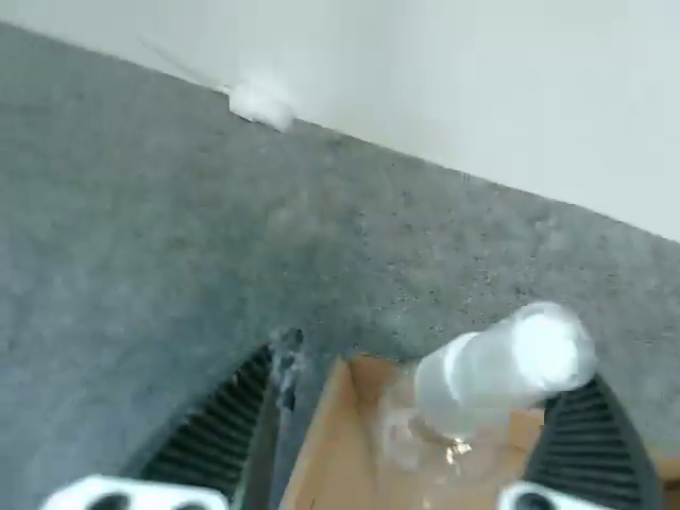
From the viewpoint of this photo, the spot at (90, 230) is 0.29 metres away.
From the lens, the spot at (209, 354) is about 0.25 metres away.
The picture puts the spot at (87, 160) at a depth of 0.32 metres.
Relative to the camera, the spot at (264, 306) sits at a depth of 0.26 metres.
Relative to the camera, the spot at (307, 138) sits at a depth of 0.33 metres.
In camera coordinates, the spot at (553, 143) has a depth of 0.27 metres.
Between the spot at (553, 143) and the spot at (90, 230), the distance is 0.28 metres.
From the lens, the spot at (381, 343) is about 0.25 metres away.
